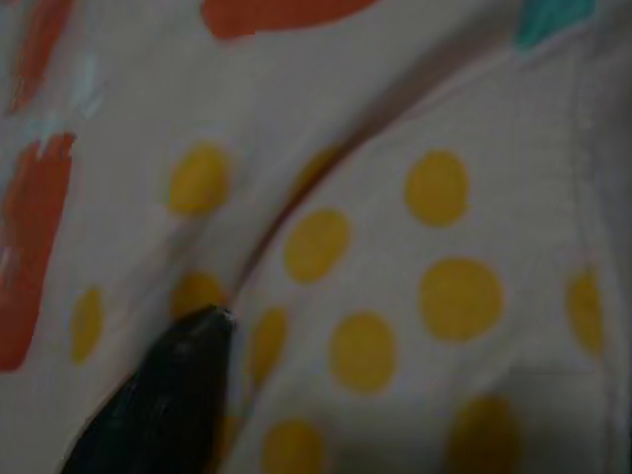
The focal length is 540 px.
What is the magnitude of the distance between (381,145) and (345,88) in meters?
0.014

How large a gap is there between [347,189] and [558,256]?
0.036m

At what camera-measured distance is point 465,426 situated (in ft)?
0.242

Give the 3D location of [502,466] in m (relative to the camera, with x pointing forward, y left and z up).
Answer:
(0.071, -0.026, -0.031)

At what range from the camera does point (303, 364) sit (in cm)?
8.7

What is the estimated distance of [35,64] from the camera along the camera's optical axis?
0.523ft

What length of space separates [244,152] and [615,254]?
0.224ft

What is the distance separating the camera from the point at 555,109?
82mm

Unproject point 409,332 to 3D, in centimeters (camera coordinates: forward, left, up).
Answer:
(8.0, -1.4, -1.4)

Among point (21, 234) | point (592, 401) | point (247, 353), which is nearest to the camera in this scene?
point (592, 401)

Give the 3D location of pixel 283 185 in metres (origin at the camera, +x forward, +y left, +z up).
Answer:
(0.104, 0.006, 0.010)

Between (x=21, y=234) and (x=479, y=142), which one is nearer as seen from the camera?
(x=479, y=142)

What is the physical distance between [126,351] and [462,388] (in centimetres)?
6.9

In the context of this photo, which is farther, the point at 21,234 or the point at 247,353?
the point at 21,234

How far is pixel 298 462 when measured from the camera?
0.083 metres

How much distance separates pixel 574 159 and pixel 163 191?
7.8 centimetres

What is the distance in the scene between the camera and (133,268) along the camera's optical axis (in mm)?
112

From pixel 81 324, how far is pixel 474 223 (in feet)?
0.278

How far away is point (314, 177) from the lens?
0.101 metres

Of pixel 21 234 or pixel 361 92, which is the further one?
pixel 21 234

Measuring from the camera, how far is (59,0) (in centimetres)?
15.9

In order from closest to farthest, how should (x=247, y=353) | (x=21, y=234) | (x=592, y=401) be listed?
(x=592, y=401) → (x=247, y=353) → (x=21, y=234)

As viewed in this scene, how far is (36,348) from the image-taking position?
12.7cm
